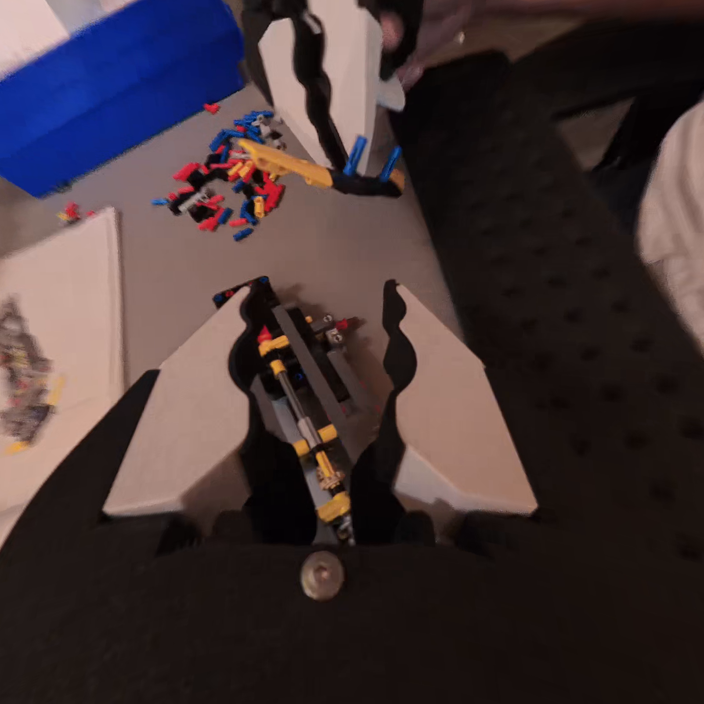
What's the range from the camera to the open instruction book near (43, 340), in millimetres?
287
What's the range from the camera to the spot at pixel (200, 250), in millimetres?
290
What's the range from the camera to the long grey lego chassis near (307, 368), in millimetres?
199
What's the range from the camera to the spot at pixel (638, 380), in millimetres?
180
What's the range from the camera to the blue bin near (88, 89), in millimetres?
292
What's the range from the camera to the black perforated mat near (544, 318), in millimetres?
198
